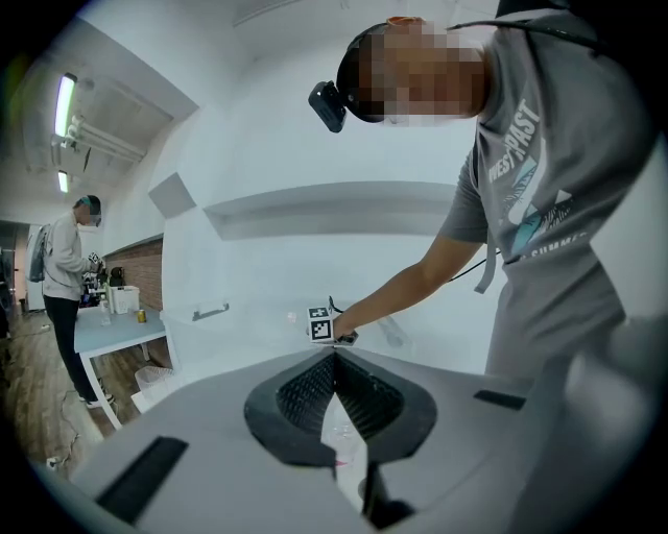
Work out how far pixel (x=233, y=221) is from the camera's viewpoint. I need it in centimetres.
75.0 centimetres

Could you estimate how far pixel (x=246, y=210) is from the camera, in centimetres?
70.7 centimetres

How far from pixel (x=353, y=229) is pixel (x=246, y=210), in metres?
0.540 metres

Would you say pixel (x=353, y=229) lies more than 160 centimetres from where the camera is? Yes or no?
no

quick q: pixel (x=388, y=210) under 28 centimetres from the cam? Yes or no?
no

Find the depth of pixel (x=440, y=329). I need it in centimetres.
56.9 centimetres

